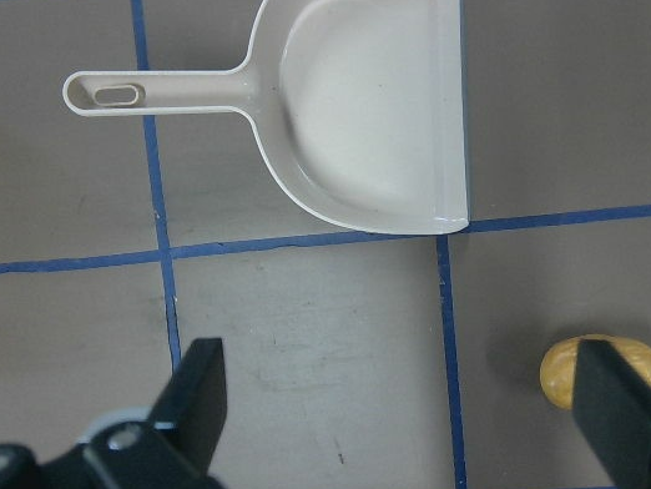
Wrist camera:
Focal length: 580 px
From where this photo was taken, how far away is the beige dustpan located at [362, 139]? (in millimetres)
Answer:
498 mm from the camera.
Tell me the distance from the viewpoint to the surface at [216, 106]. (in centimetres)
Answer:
The depth is 45.3 cm.
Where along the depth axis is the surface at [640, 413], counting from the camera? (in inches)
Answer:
Its depth is about 4.3 in.
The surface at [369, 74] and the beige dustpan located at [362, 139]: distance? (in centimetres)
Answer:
About 5.7 cm apart.
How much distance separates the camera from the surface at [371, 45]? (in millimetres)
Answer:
It's about 495 mm away.
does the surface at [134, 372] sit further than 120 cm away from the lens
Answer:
no
